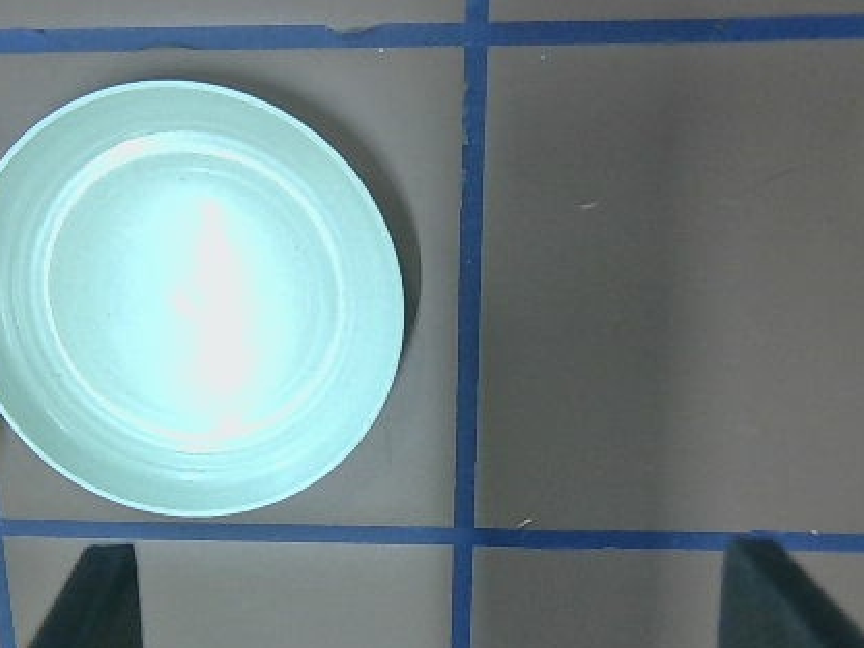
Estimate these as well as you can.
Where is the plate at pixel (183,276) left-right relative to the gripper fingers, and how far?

9.8 cm to the left

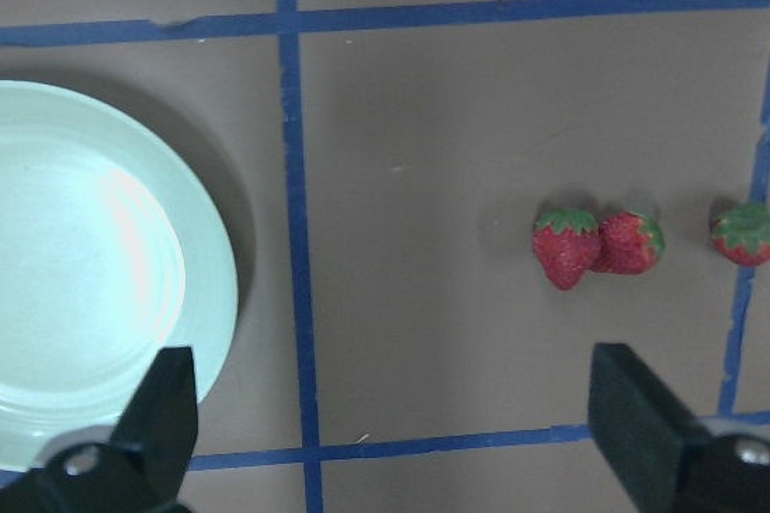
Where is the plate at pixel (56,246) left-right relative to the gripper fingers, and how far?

15.7 cm to the left

